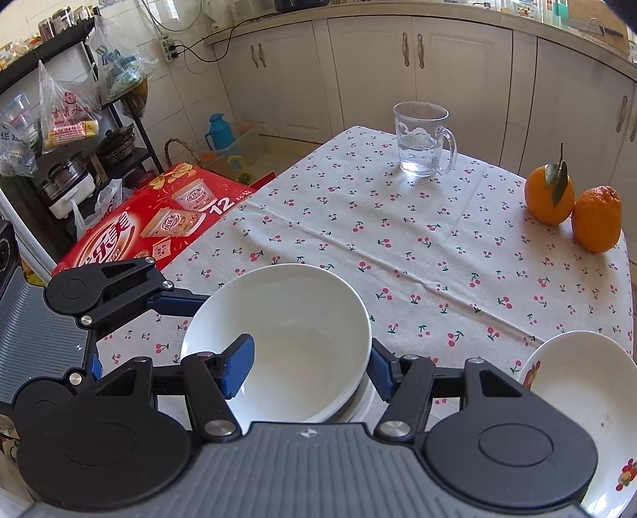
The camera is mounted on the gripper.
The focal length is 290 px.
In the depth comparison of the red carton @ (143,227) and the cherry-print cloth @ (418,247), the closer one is the cherry-print cloth.
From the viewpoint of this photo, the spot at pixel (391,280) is 29.7 centimeters away.
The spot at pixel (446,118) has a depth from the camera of 32.7 centimeters.
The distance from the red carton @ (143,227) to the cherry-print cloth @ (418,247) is 47.7 centimeters.
